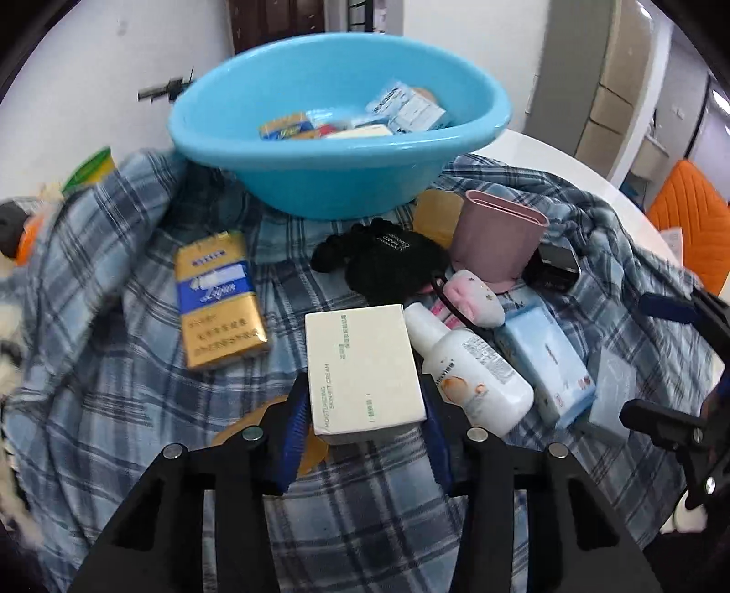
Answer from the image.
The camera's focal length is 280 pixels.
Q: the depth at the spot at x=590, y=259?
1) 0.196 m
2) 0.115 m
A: 1)
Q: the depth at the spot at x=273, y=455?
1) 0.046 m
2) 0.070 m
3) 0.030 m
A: 2)
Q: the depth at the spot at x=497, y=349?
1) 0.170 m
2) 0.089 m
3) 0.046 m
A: 1)
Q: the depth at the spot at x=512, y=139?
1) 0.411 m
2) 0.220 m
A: 1)
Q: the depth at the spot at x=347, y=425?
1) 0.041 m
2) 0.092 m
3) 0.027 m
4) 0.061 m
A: 2)
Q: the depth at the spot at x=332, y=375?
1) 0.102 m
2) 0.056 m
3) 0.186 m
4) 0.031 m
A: 1)
